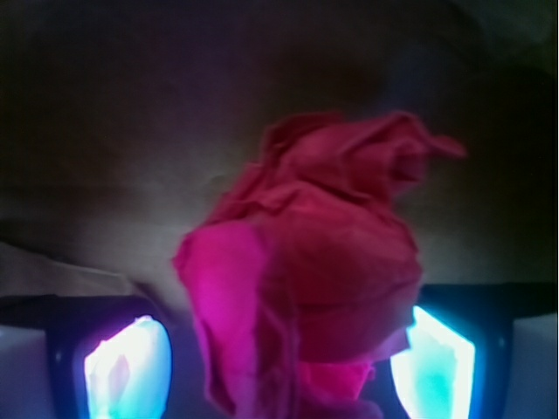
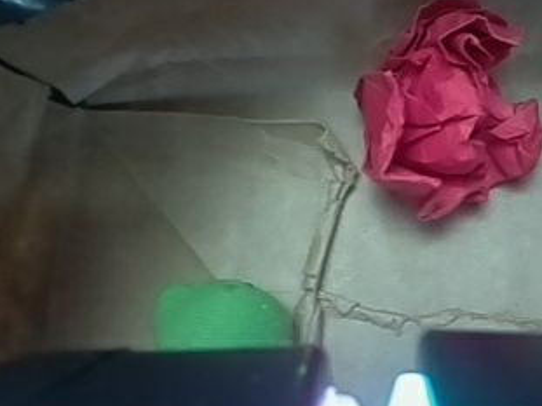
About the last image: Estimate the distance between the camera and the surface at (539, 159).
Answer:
16.4 cm from the camera.
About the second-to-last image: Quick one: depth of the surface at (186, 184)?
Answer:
That's 7.5 cm.
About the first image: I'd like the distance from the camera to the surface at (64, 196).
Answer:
The surface at (64, 196) sits about 7.6 cm away.
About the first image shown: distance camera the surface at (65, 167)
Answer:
Estimated at 7.3 cm.
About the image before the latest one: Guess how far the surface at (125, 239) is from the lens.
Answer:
It's roughly 7.9 cm from the lens.
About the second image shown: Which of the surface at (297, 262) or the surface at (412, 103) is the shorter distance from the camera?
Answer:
The surface at (412, 103) is closer to the camera.
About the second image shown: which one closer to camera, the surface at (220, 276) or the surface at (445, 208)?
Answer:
That would be the surface at (445, 208).
